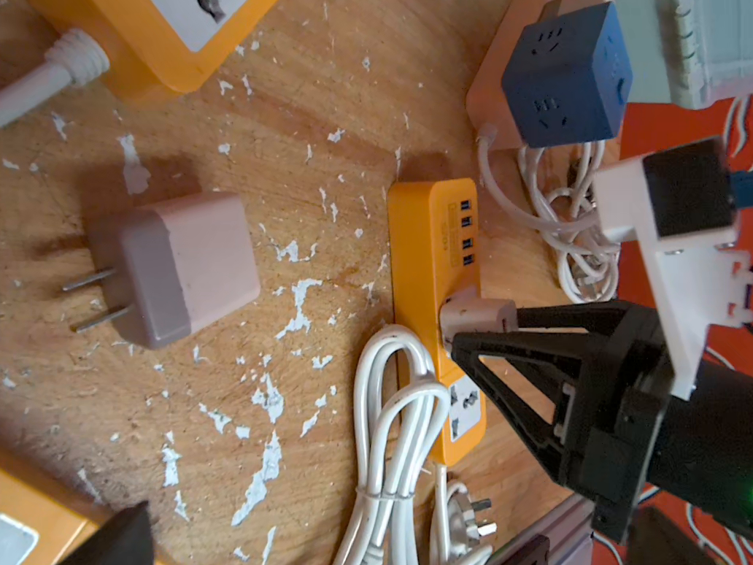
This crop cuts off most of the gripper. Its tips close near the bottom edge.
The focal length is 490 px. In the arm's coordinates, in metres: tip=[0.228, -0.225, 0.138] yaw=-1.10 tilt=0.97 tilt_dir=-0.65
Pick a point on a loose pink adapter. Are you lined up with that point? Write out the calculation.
Loose pink adapter: at (182, 268)
Where the gripper would land if lowered vertically: (103, 388)
Offset right in the image ≈ 0.015 m
Offset up in the image ≈ 0.040 m
Image right, in the arm's axes = (cos(yaw), sin(yaw)) = (cos(-1.10), sin(-1.10)) = (0.454, -0.891)
Image up, in the arm's axes = (-sin(yaw), cos(yaw)) = (0.891, 0.454)
Move = offset right * image right + offset up * image up = 0.015 * (0.454, -0.891) + 0.040 * (0.891, 0.454) = (0.042, 0.005) m
Target = tip + move = (0.228, -0.225) + (0.042, 0.005) = (0.270, -0.220) m
Distance to move = sqrt(0.042^2 + 0.005^2) = 0.042 m
Lined up (within 0.02 m)? 0.042 >= 0.02, so no
